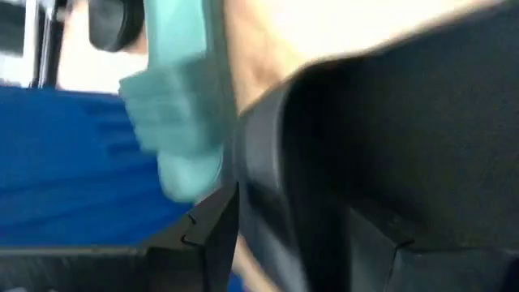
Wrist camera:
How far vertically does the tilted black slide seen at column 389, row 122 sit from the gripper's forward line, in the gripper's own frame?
Roughly 17 millimetres up.

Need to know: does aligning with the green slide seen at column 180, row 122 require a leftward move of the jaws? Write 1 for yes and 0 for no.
1

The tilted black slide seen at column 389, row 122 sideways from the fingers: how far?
Roughly 65 millimetres to the right for the tilted black slide seen at column 389, row 122.

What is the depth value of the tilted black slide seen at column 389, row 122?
It's 154 millimetres away.

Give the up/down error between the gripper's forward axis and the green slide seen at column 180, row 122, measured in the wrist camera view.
Jog 2 millimetres up.

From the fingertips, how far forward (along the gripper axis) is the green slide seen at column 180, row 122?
Around 113 millimetres to go.

